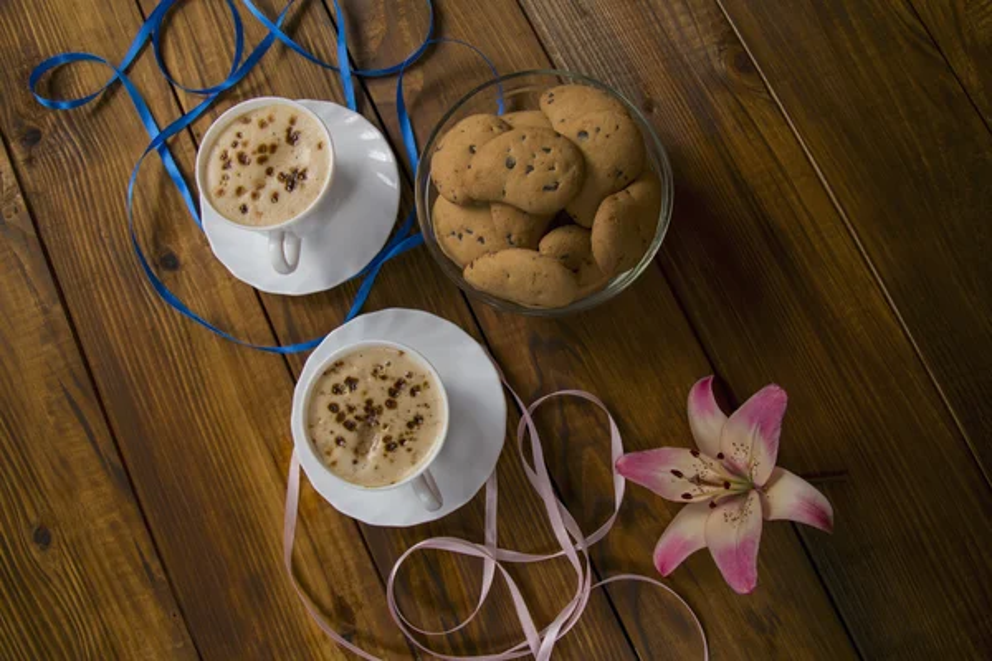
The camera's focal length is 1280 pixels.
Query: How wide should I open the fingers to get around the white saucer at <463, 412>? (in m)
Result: It measures about 0.143 meters.
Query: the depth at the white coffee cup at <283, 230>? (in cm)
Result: 82.7 centimeters.
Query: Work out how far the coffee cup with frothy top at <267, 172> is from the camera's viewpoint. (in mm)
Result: Somewhere near 831 millimeters.
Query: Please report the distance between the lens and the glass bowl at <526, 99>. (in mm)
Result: Approximately 851 millimeters.
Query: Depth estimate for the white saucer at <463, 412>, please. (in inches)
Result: 33.7 inches.
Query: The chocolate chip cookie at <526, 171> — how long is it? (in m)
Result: My estimate is 0.068 meters.
